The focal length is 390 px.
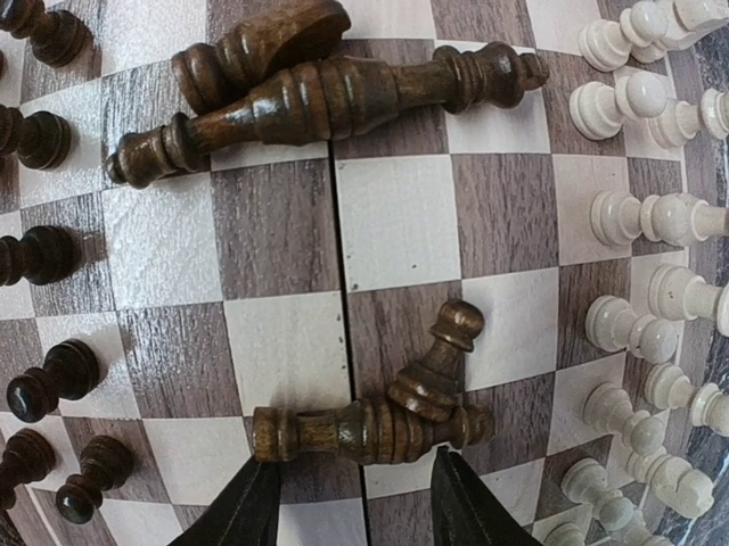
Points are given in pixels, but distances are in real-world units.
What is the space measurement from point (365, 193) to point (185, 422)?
0.246 feet

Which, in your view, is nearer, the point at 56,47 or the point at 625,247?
the point at 56,47

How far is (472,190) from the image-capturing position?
3.59 inches

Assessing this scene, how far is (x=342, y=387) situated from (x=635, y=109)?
100mm

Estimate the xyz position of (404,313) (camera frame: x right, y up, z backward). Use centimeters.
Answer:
(1.2, -1.0, -9.3)

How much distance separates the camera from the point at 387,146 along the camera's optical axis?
8.8cm

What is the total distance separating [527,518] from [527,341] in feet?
0.226

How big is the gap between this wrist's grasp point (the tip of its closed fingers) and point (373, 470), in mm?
8

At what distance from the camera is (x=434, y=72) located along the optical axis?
0.241ft

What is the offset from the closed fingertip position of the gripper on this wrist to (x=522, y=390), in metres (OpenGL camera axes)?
(0.047, 0.019, -0.007)

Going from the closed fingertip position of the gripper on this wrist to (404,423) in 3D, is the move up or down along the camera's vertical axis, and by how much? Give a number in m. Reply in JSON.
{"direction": "up", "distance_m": 0.018}

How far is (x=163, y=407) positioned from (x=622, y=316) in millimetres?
126

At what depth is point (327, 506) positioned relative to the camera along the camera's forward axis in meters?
0.099

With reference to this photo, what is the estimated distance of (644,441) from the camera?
0.263 feet

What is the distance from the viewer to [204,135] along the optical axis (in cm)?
7.1

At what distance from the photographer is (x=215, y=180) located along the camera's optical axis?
8.5cm

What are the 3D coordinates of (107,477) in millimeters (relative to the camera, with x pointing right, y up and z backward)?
(-67, -55, -81)

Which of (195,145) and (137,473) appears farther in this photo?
(137,473)

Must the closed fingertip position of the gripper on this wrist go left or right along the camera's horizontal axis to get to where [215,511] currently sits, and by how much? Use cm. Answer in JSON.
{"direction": "left", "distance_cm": 2.8}

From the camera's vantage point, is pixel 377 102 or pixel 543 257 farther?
pixel 543 257

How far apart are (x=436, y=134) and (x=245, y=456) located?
9.7 centimetres

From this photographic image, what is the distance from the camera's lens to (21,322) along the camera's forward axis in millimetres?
84

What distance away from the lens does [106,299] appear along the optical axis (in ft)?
0.282

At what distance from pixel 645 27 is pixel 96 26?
0.472ft

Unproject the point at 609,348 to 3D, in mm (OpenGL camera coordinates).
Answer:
(73, -21, -94)
